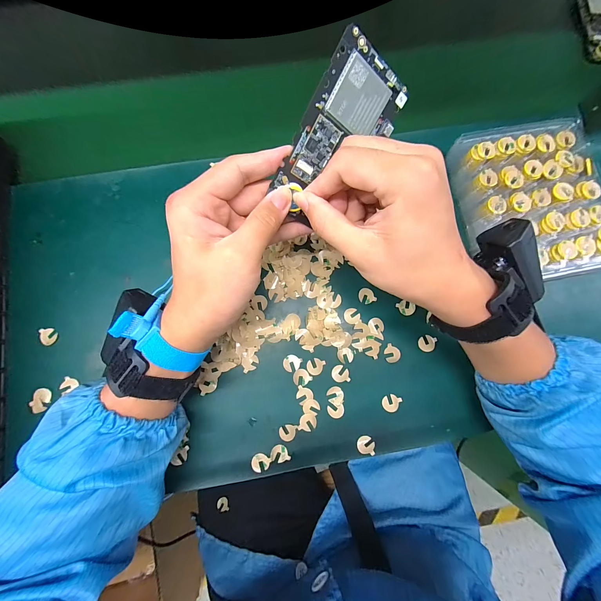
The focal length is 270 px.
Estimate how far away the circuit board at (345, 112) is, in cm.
20.5
